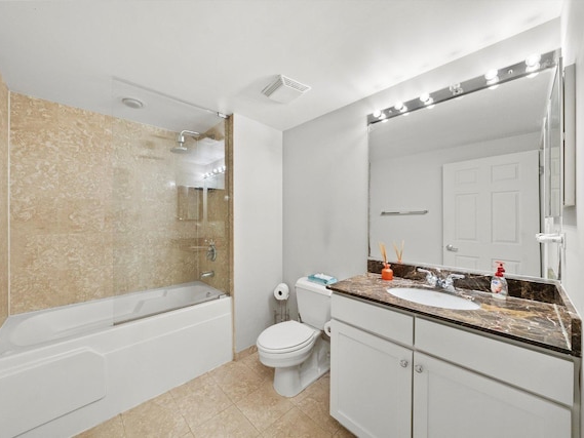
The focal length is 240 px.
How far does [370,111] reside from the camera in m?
1.99

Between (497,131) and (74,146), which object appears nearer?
(497,131)

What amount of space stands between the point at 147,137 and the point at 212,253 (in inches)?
50.0

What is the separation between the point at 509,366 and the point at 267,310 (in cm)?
197

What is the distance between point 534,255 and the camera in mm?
1357

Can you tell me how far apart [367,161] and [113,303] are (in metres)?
2.61

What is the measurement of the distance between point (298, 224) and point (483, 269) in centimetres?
152

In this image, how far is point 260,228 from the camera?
248cm

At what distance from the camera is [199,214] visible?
241 cm

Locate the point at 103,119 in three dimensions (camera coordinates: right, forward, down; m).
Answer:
(-1.82, 2.20, -0.96)

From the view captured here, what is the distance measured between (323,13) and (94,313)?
2.85 metres

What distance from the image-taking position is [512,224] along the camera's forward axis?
139 centimetres

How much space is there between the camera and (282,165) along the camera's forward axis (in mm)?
2673

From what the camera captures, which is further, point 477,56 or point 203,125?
point 203,125

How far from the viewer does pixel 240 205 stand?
2.32m

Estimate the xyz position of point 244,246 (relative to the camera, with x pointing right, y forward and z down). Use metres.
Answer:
(-0.48, 2.34, 0.27)

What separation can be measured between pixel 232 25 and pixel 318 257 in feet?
6.09

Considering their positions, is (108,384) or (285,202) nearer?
(108,384)

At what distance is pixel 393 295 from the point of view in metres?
1.39

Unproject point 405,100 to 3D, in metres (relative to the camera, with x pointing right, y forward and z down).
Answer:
(0.83, 1.80, -0.87)

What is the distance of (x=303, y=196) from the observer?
2.46 m
